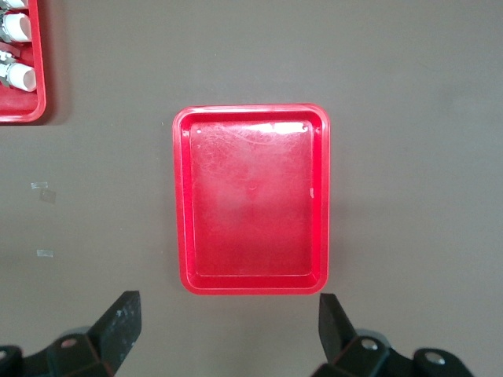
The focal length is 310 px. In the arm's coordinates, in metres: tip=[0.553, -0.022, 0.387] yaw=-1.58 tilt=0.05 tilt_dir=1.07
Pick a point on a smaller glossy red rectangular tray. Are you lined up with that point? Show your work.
Smaller glossy red rectangular tray: at (252, 162)
Going straight down, the gripper lands at: (254, 202)
Gap right in the picture ≈ -0.003 m
Gap up in the picture ≈ 0.071 m
Picture right, in the arm's axes = (cos(yaw), sin(yaw)) = (cos(-1.58), sin(-1.58)) = (-0.009, -1.000)
Picture up, in the arm's axes = (-sin(yaw), cos(yaw)) = (1.000, -0.009)
Move = gap right × picture right + gap up × picture up = -0.003 × (-0.009, -1.000) + 0.071 × (1.000, -0.009) = (0.071, 0.002) m
New position = tip + move = (0.553, -0.022) + (0.071, 0.002) = (0.624, -0.020) m
Distance to move = √(0.071² + 0.002²) = 0.071 m
Lined up (within 0.02 m)? 0.071 ≥ 0.02, so no
